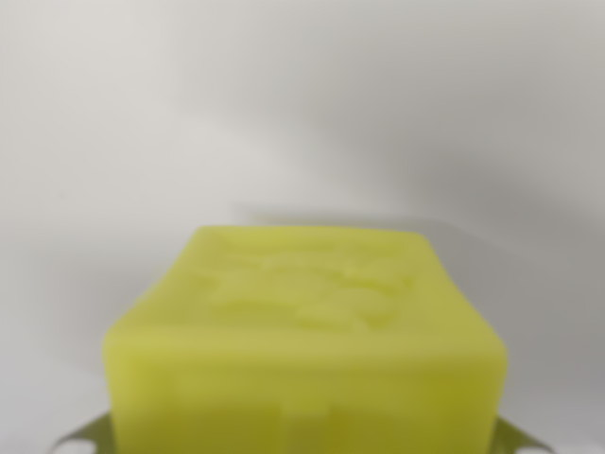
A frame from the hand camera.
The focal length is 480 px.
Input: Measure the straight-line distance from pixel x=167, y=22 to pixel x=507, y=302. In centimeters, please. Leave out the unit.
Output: 12.1
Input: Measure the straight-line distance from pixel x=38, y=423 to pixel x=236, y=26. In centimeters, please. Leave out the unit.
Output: 13.6
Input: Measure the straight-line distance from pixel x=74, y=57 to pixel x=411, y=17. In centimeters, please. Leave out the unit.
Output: 8.5
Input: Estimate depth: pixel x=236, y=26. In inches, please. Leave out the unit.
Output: 4.7
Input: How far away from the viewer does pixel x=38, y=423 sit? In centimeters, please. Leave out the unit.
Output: 15.3
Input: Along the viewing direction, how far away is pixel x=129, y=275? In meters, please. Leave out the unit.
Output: 0.139
